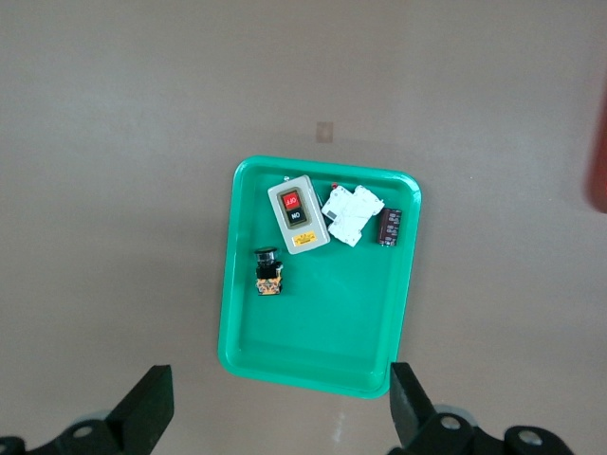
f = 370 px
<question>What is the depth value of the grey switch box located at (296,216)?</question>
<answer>About 0.492 m.</answer>
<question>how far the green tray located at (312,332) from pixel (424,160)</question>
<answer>About 0.301 m.</answer>
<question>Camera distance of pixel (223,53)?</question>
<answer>About 0.530 m.</answer>
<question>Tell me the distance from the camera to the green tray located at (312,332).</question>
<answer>About 0.562 m.</answer>
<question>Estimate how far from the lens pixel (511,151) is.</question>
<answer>About 0.496 m.</answer>
